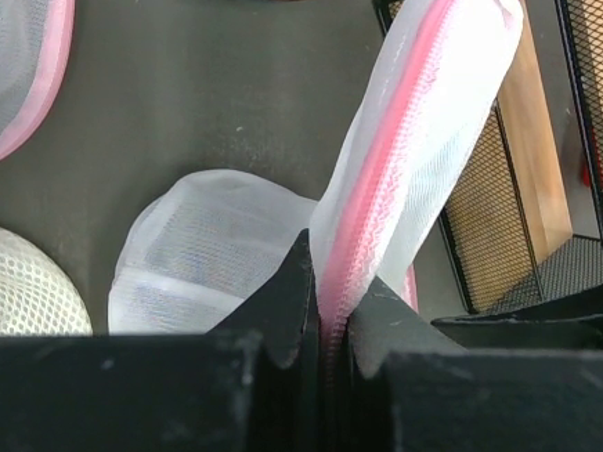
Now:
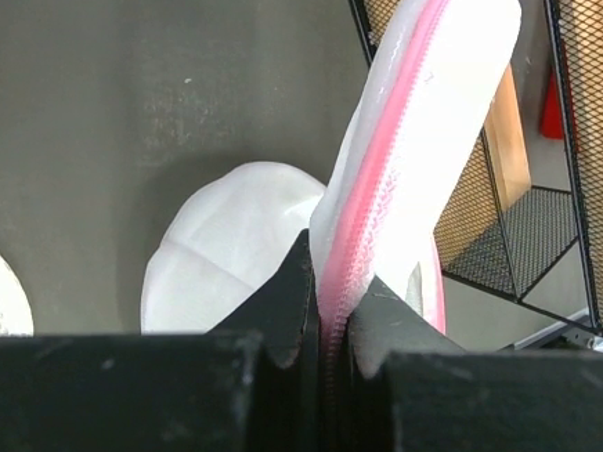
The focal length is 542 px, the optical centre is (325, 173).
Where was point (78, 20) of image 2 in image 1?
[146, 76]
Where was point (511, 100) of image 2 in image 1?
[549, 148]
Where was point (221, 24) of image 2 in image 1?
[271, 78]
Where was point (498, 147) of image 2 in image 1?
[537, 195]
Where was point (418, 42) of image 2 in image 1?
moved
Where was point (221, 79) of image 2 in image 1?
[269, 128]
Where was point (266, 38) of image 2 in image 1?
[311, 91]
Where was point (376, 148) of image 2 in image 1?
moved
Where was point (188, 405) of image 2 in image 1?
on the gripper
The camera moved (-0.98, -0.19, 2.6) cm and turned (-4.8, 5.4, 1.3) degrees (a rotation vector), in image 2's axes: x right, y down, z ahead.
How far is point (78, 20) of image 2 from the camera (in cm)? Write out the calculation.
Same point in image 1: (146, 76)
Lens distortion: small
With the camera's turn undone = (146, 76) rotated by (4.8, -5.4, -1.3) degrees = (80, 29)
Parallax in y = 29 - 20 = 9 px, too small to triangulate
Depth ~ 28.4 cm
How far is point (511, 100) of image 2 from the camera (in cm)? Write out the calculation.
Same point in image 1: (549, 148)
Lens distortion: small
With the camera's turn undone = (549, 148) rotated by (4.8, -5.4, -1.3) degrees = (492, 99)
Parallax in x = 492 - 511 = -19 px
Pixels from centre = 492 - 325 = 167 px
Depth = (focal length * move right - pixels from centre * move ahead) / parallax = (542 * (-0.98) - 167 * 2.6) / (-19) = (-531.16 - 434.2) / (-19) = -965.36 / (-19) = 50.8 cm
